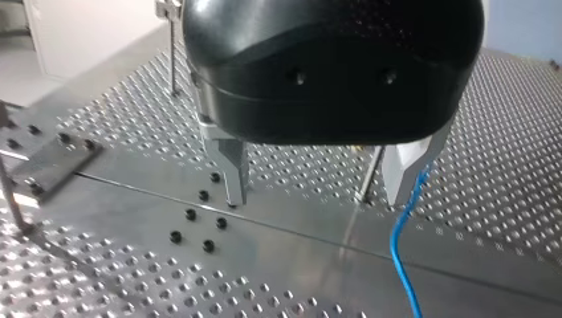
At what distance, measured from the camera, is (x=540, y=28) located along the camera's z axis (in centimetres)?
87.9

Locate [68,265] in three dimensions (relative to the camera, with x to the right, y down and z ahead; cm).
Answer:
(-17.0, 7.7, 31.8)

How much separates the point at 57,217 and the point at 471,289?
0.37 metres

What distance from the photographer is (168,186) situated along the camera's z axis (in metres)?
0.41

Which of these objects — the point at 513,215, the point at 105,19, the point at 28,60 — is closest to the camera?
the point at 513,215

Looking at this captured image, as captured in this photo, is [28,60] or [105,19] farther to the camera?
[28,60]

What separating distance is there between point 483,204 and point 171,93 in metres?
0.42

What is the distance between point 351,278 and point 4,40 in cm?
241.8

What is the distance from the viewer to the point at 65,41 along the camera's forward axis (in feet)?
5.80

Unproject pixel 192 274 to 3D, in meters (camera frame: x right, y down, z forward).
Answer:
(-0.074, 0.087, 0.327)

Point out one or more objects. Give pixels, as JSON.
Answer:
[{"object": "blue cable", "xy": [396, 252]}]

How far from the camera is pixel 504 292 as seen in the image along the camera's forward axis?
35.8cm

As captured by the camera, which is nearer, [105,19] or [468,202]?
[468,202]

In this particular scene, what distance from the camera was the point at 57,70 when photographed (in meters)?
1.87

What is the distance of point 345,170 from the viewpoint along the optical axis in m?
0.47

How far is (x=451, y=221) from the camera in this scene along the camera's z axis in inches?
16.71

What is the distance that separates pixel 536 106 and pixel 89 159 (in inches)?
27.74

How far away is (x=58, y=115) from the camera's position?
0.48 meters
